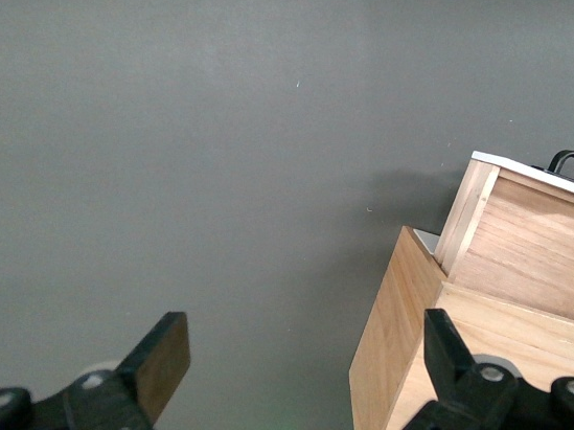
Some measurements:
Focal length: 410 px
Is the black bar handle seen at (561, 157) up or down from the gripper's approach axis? up
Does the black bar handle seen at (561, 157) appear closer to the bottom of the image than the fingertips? no
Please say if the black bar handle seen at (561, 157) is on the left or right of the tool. right
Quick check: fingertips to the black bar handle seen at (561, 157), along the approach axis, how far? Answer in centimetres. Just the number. 27.3
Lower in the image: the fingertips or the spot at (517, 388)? the spot at (517, 388)
